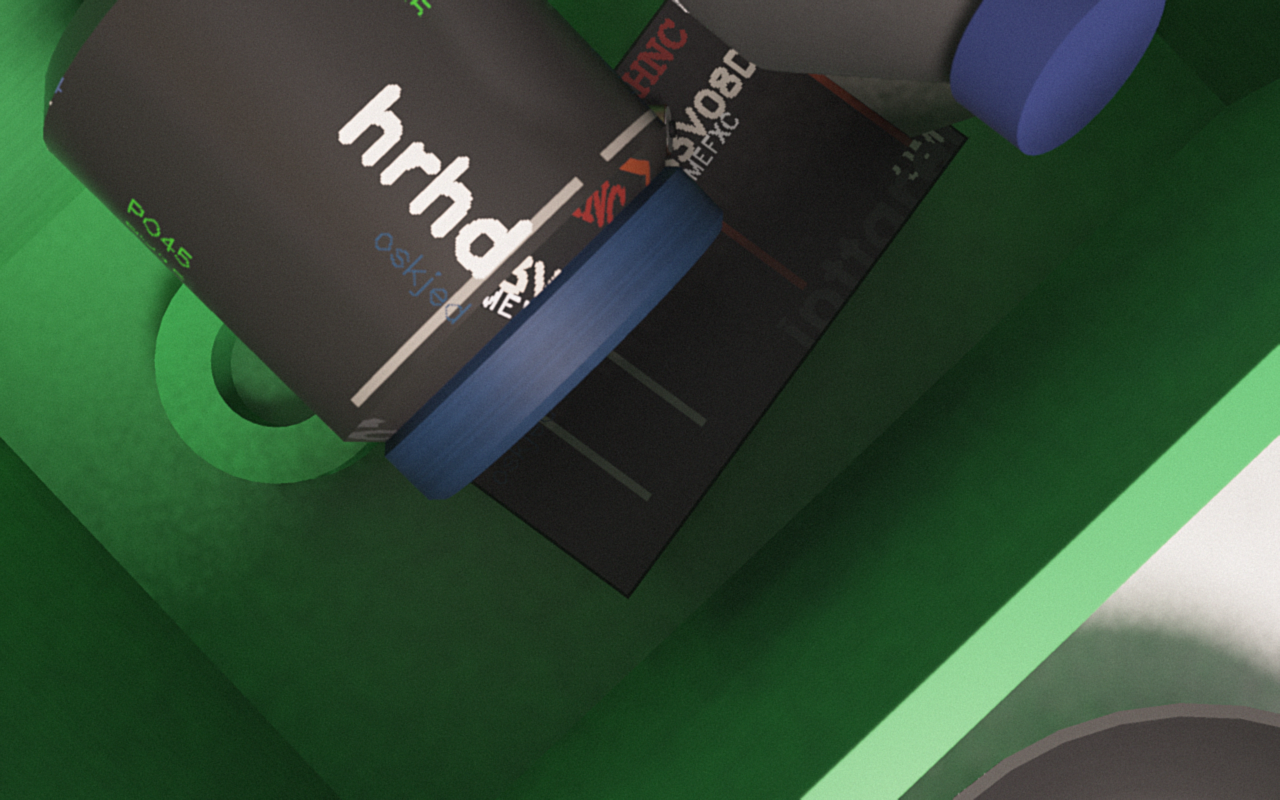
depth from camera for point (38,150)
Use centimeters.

36.3 centimeters

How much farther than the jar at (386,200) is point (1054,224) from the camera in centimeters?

15.7 centimeters

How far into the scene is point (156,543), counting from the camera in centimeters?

40.2 centimeters

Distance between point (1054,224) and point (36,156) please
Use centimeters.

24.8 centimeters

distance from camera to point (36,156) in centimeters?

36.5 centimeters

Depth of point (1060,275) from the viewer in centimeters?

38.5 centimeters

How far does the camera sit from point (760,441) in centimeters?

40.2 centimeters

